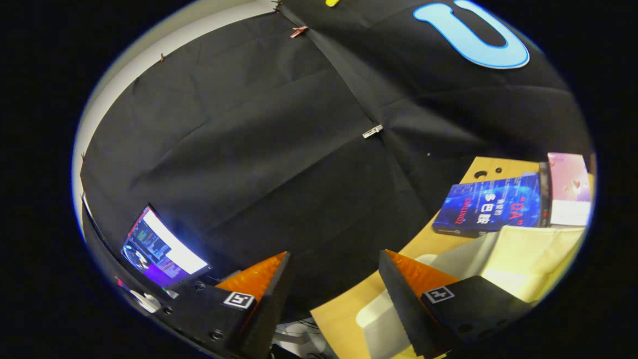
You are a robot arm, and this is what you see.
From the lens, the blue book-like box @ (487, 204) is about 27.0 centimetres away.
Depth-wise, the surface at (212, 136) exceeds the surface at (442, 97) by 11.2 centimetres.
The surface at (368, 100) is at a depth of 73.5 centimetres.
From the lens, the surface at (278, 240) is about 67.7 centimetres away.
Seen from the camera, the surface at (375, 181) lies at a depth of 78.9 centimetres.
